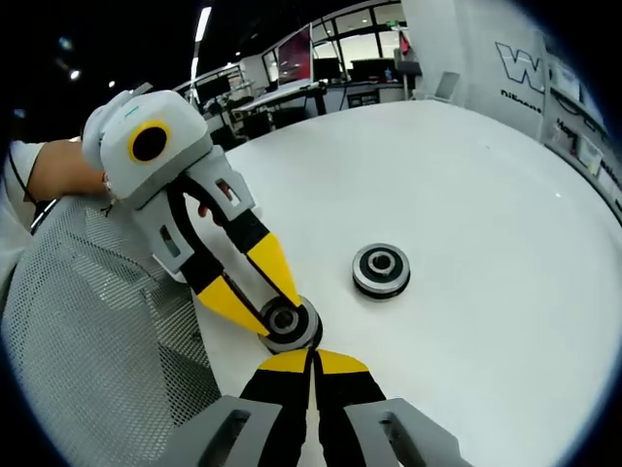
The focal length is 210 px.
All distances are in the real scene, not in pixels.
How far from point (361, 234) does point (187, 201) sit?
32.6 centimetres

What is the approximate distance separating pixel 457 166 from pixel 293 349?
0.33 metres

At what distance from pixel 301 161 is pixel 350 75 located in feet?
8.28

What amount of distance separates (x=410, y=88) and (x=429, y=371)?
265.0 cm

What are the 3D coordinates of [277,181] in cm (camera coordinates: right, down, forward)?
(-5.3, -9.9, 29.1)

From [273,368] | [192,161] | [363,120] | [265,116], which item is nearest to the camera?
[273,368]

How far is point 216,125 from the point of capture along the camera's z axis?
2990 millimetres

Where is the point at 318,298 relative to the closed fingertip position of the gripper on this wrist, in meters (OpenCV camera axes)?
(0.000, -0.024, 0.028)

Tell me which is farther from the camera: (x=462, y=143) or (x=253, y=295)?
(x=462, y=143)

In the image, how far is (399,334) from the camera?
121mm

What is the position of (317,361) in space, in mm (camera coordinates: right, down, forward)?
(2, 59, 96)

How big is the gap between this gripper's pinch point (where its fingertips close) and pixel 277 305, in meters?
0.04

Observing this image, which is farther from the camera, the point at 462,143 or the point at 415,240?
the point at 462,143

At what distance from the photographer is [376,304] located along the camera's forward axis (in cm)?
14.0

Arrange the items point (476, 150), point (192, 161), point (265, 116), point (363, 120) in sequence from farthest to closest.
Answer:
1. point (265, 116)
2. point (363, 120)
3. point (476, 150)
4. point (192, 161)

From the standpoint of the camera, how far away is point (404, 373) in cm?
10.3

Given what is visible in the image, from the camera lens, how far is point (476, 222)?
169 millimetres

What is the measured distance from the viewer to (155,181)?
9.3cm

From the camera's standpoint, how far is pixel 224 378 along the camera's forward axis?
4.69 inches

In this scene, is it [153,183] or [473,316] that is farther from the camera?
[473,316]

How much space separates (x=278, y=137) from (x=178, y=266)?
457 millimetres

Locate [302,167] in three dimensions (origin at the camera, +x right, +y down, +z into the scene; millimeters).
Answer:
(-17, -126, 306)

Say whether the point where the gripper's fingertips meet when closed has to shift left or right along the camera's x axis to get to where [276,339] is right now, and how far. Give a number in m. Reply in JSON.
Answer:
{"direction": "left", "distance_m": 0.027}

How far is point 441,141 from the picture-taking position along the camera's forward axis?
0.32 meters

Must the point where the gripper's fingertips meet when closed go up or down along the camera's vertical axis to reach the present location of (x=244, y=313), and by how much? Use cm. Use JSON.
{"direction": "up", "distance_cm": 2.2}

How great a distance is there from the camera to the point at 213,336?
0.475ft

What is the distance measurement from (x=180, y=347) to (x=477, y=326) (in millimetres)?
243
